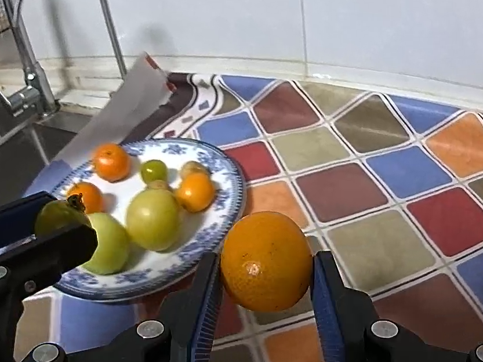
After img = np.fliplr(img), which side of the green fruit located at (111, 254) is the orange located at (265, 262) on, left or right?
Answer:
Left.
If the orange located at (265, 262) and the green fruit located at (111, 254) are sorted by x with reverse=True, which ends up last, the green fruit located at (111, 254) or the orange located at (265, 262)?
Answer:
The green fruit.
